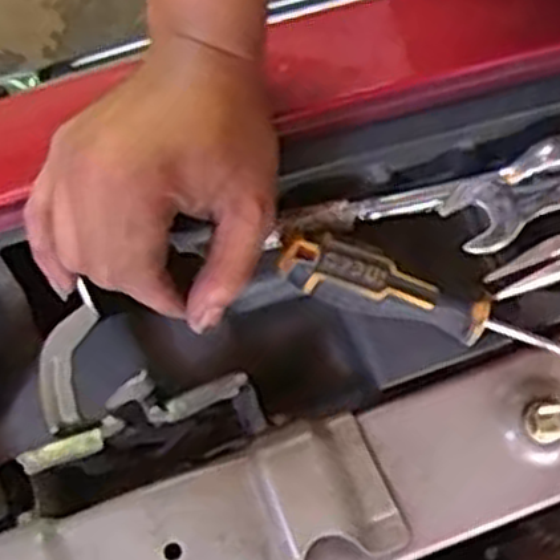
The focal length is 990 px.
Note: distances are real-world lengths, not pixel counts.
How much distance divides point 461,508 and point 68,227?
21.4cm

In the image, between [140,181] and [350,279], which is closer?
[140,181]

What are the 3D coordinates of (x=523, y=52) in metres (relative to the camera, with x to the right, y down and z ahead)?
(0.118, -0.110, 0.466)

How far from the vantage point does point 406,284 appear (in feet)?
1.46

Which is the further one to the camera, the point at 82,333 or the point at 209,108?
the point at 82,333

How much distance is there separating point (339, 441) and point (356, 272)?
78 millimetres

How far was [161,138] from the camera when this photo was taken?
39.9 centimetres

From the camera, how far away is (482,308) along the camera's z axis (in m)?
0.45

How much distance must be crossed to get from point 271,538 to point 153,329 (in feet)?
0.43

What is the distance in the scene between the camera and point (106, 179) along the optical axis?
39.6cm

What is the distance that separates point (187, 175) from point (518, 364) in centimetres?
17.7

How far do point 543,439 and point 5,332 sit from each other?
270 millimetres

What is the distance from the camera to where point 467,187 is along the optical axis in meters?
0.46

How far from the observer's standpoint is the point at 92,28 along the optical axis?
1.29 m

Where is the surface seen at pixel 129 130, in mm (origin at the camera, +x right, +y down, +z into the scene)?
(-61, -61, 405)

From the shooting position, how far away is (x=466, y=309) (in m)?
0.45

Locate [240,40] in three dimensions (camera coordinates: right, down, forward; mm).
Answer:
(-17, -103, 420)

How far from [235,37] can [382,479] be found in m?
0.21

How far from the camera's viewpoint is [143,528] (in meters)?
0.45

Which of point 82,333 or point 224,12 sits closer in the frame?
point 224,12

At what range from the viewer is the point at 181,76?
1.381 feet
